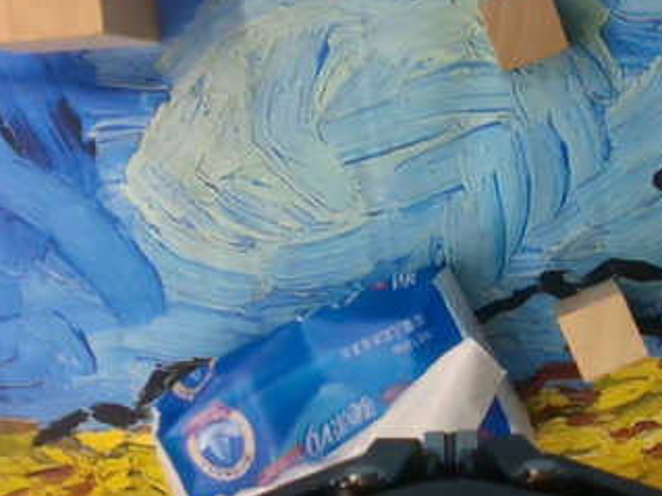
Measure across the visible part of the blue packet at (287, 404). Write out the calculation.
Real size ≈ 14.3 cm
Edge pixels: (162, 459), (476, 321)
Size in pixels = √((476 - 162)² + (459 - 321)²) = 343 px
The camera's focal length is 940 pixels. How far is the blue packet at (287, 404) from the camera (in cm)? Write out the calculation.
Depth = focal length × real size / size in pixels = 940 × 14.3 / 343 = 39.2 cm
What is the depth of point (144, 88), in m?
0.414
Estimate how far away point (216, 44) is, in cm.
41.2
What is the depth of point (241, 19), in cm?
41.1
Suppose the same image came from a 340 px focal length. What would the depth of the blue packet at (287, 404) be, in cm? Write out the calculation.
Depth = focal length × real size / size in pixels = 340 × 14.3 / 343 = 14.2 cm
